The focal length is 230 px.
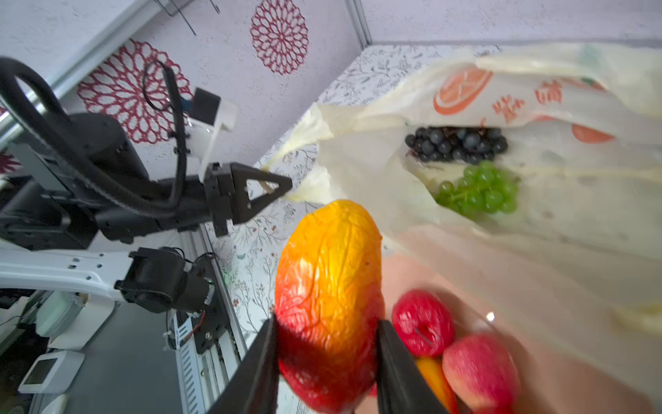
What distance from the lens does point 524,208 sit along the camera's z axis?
29.3cm

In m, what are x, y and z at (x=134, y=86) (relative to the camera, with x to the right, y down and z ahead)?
(-0.433, -0.243, 0.518)

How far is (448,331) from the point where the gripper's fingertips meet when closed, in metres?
0.189

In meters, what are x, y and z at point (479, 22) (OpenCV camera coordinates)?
(0.329, -0.364, 0.501)

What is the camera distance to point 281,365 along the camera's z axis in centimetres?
9.0

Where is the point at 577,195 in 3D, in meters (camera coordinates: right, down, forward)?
(0.296, -0.008, 0.275)

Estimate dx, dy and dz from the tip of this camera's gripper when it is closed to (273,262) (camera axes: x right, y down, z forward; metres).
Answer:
(-0.105, 0.057, 0.350)

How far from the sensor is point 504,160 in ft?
1.096

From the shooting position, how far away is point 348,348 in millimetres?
82

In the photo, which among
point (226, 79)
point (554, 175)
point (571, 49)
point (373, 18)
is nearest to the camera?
point (571, 49)

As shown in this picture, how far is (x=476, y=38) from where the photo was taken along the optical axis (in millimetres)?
525

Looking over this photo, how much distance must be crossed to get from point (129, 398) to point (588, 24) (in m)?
1.030

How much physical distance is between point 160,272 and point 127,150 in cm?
24.6

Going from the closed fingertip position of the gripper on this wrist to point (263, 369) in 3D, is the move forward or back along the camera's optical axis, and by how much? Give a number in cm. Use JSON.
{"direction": "back", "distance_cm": 2.2}

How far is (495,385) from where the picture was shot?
18.5 cm

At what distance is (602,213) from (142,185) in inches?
19.13

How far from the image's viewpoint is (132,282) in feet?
1.166

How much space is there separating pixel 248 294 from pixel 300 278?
39.7 centimetres

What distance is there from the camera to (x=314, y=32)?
68.8cm

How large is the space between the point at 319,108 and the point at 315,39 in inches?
23.06

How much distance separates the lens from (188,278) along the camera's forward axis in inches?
17.14

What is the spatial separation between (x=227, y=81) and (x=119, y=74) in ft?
0.731

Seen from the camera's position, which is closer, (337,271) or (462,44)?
(337,271)

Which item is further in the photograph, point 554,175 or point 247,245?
point 247,245

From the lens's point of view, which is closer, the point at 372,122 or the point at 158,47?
the point at 372,122

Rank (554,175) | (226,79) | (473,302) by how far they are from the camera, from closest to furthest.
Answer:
1. (473,302)
2. (554,175)
3. (226,79)

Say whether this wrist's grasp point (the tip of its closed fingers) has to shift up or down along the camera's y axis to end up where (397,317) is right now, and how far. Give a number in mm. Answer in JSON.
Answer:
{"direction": "down", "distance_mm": 63}
